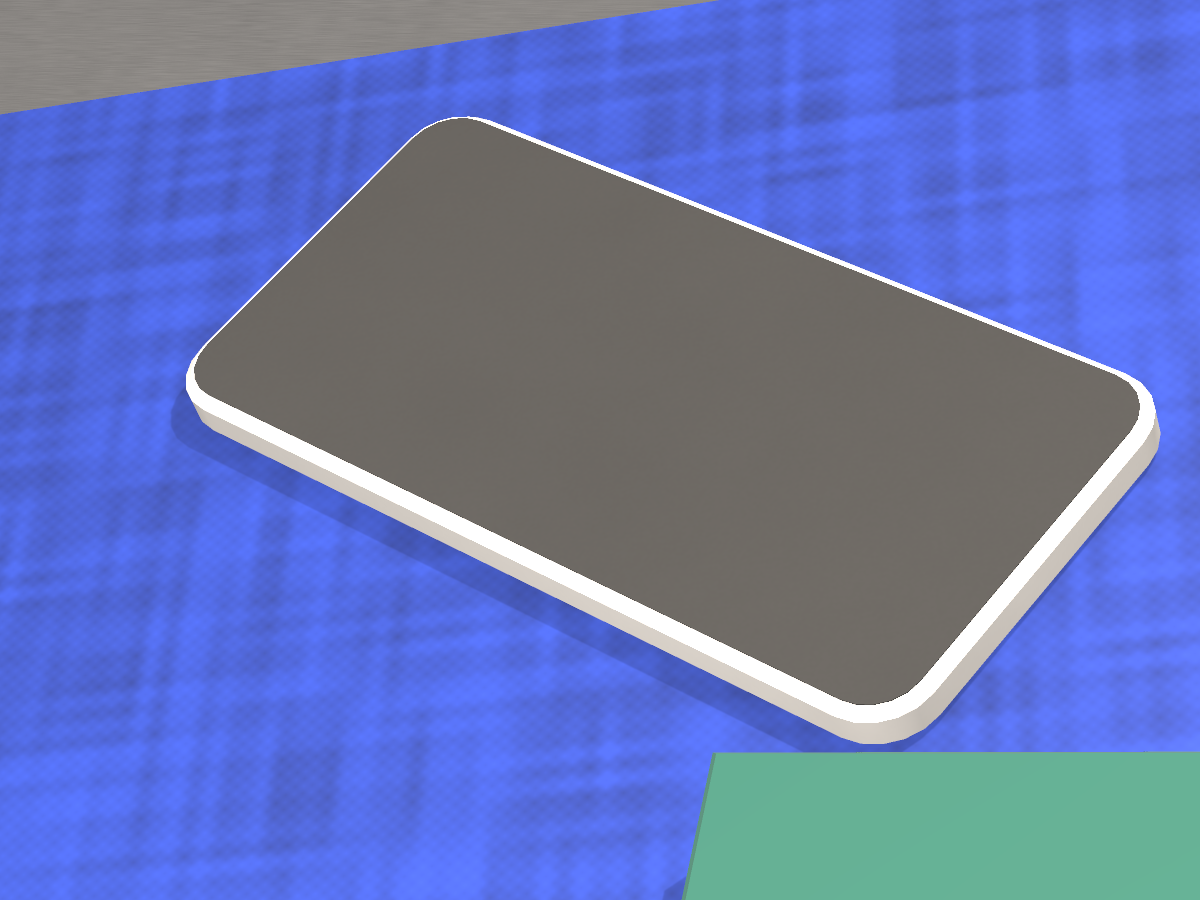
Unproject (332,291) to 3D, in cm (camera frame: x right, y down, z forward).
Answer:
(-4.4, -2.6, 63.7)

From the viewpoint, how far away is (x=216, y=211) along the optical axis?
2.200 feet

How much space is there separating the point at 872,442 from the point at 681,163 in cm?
8.4

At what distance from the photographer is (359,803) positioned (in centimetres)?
57.3

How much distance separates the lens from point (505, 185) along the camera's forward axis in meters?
0.643

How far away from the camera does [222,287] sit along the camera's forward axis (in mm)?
657

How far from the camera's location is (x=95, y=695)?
601 millimetres

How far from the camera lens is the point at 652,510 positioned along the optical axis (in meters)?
0.586

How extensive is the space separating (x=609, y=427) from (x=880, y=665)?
0.226 ft

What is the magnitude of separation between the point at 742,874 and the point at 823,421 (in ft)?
0.307

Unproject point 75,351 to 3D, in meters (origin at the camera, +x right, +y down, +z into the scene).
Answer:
(-0.089, -0.017, 0.656)

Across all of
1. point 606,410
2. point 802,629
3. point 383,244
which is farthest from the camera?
point 383,244

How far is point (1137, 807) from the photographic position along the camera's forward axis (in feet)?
1.675

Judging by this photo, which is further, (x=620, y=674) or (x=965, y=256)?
(x=965, y=256)

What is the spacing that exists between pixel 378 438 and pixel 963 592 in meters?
0.104

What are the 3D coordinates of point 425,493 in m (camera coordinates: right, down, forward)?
(-0.027, 0.007, 0.600)

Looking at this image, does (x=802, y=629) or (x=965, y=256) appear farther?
(x=965, y=256)

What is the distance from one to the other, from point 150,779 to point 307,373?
7.6 cm

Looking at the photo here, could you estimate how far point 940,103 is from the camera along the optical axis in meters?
0.642

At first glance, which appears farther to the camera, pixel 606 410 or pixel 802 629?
pixel 606 410

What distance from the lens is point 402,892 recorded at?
560 mm

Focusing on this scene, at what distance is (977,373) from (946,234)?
4.1 cm

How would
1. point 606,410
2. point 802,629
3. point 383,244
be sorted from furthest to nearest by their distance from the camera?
point 383,244, point 606,410, point 802,629
